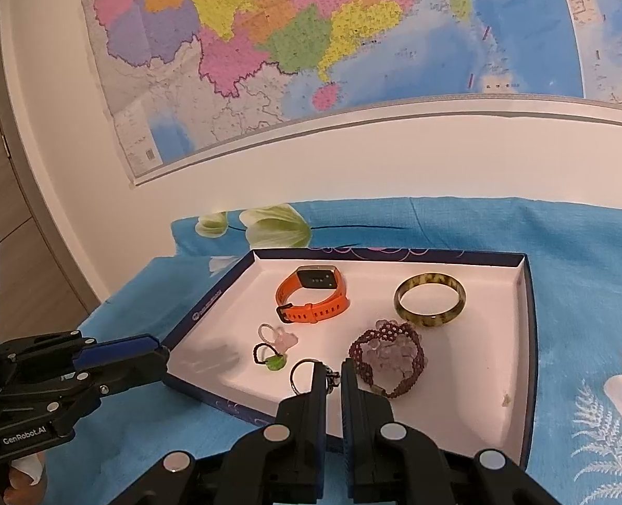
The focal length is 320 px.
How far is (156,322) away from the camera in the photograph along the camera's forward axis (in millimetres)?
359

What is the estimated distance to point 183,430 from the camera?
21.2cm

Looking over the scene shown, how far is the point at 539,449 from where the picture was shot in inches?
4.72

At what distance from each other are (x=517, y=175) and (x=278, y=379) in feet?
0.99

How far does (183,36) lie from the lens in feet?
1.22

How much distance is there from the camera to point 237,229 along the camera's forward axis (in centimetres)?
49.4

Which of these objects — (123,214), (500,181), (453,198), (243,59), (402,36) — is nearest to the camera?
(402,36)

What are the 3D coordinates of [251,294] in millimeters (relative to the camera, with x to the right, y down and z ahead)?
(-66, 46, 348)

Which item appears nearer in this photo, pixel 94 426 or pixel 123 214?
pixel 94 426

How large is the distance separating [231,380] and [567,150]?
384mm

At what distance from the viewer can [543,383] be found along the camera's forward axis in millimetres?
154

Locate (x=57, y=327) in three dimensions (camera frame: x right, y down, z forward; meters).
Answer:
(-1.066, 0.265, 0.996)

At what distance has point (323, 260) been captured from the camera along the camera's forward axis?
0.34 meters

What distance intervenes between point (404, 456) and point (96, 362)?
16.1 cm

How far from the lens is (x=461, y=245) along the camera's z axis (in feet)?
1.02

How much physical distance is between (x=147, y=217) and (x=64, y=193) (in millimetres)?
641

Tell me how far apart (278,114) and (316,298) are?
23.7 centimetres

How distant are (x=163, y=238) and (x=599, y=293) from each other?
770 mm

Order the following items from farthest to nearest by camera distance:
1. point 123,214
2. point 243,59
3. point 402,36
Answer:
point 123,214 > point 243,59 > point 402,36

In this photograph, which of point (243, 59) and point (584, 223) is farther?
point (243, 59)

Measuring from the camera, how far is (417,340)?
0.667 ft

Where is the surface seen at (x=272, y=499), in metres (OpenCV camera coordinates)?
(-0.011, 0.059, 0.060)
